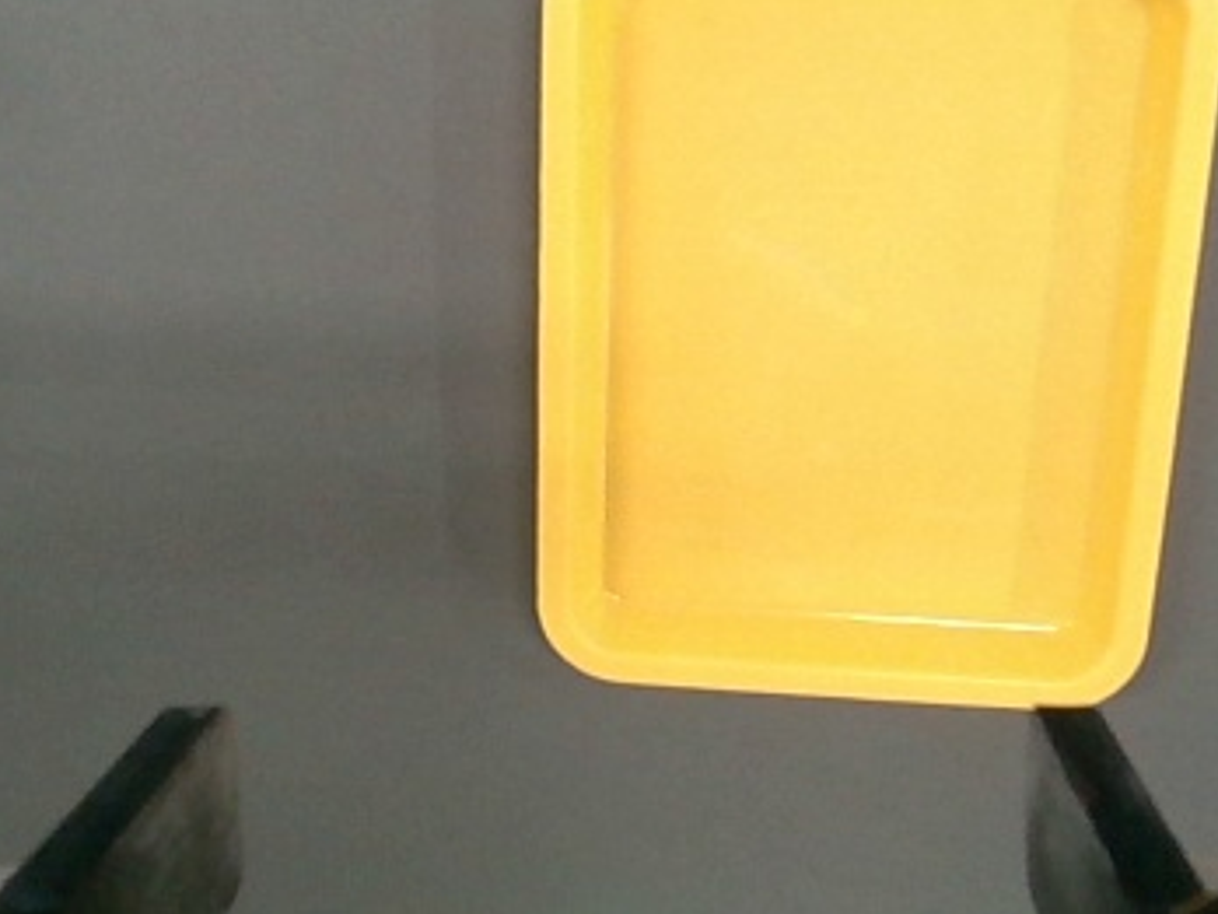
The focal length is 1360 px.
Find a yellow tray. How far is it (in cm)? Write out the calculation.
Position in the image: (876, 201)
Opposite edges: (539, 293), (1189, 323)
Size in pixels = √((1189 - 539)² + (323 - 293)²) = 651 px
True size ≈ 26.7 cm
Distance = focal length · true size / size in pixels = 1360 · 26.7 / 651 = 55.8 cm
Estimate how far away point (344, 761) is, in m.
0.658
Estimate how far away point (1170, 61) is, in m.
0.535
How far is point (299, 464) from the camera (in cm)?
62.2
